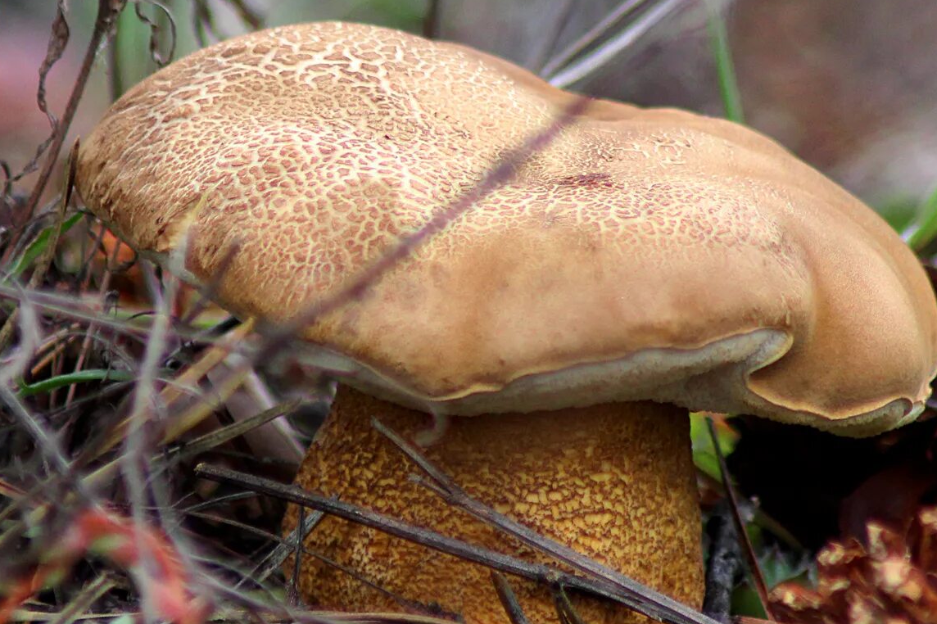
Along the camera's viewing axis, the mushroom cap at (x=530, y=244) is 20.3cm out.
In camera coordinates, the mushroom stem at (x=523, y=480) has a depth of 22.8cm.
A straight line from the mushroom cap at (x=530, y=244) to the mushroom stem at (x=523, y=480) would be 3.8cm long.
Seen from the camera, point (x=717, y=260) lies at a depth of 20.4cm.
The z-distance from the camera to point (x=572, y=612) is 22.7cm.
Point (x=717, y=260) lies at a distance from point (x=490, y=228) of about 2.6cm.
